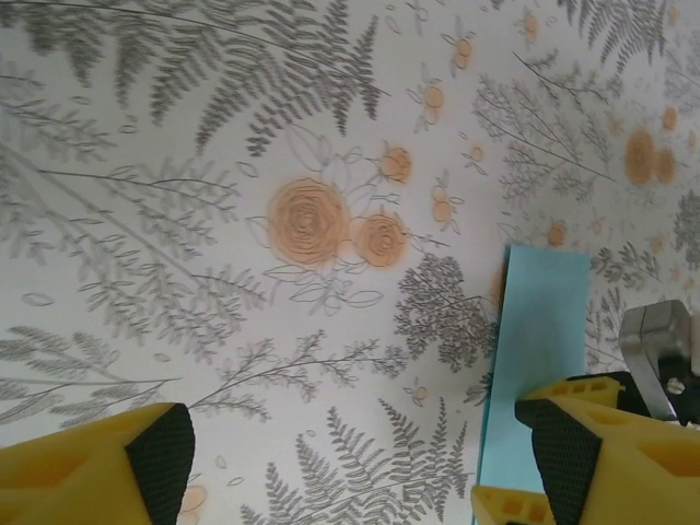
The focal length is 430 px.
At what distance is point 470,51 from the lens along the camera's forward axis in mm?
239

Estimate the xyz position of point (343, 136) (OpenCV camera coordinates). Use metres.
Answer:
(-0.005, -0.061, 0.203)

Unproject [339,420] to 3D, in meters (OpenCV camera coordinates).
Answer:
(-0.007, 0.079, 0.214)

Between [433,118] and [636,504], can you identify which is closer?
[636,504]

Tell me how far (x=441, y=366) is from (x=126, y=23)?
21.9 cm

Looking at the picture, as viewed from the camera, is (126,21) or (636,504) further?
(126,21)

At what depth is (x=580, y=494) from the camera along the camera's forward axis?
76 mm

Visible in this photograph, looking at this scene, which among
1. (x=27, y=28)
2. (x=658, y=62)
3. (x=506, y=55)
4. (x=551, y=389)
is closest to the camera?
(x=27, y=28)

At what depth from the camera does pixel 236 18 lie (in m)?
0.174

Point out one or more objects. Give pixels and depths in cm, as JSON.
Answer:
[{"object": "paper", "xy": [538, 339], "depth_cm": 28.8}]

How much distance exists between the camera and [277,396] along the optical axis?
19.6cm

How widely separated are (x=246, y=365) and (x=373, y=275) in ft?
0.248

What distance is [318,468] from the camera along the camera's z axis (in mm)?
210

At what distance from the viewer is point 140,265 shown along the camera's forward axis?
6.42 inches

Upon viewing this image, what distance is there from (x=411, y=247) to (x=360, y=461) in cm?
11.5

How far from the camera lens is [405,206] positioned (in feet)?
0.735

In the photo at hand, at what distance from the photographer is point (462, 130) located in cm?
24.0

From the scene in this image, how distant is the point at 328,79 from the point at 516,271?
0.164 m
